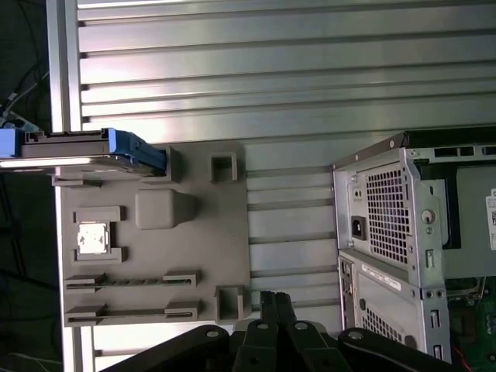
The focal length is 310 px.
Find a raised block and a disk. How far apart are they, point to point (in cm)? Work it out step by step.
Raised block: at (163, 209), depth ~ 22.1 cm
Disk: at (85, 151), depth ~ 21.3 cm
Offset in the image plane ~ 6.7 cm
Depth offset = 22.1 - 21.3 = 0.8 cm
Straight-line distance = sqrt(offset in the image plane**2 + depth offset**2) = sqrt(6.7**2 + 0.8**2) = 6.7 cm
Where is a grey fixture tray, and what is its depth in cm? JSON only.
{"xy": [201, 232], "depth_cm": 36.0}
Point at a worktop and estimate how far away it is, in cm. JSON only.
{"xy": [271, 62], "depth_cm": 37.4}
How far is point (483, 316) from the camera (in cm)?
34.9
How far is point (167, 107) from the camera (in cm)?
37.1
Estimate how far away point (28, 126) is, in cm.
118.2
